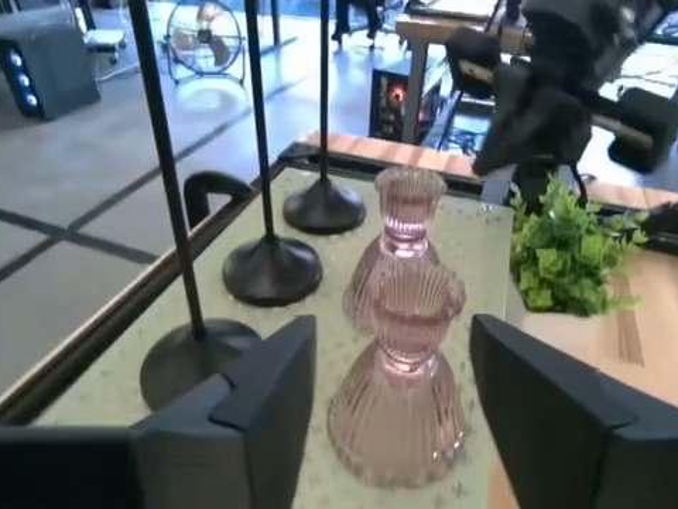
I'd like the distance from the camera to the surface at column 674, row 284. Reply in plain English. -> I'd estimate 540 millimetres.
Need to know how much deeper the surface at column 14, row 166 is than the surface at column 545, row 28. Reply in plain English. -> Around 2366 millimetres deeper.
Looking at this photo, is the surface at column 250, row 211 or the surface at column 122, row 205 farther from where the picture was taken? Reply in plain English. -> My answer is the surface at column 122, row 205.
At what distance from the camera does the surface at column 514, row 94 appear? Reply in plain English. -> 332 millimetres, roughly.
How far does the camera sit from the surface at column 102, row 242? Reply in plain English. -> 2082 millimetres from the camera.
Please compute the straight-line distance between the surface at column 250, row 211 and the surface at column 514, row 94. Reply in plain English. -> Roughly 233 millimetres.
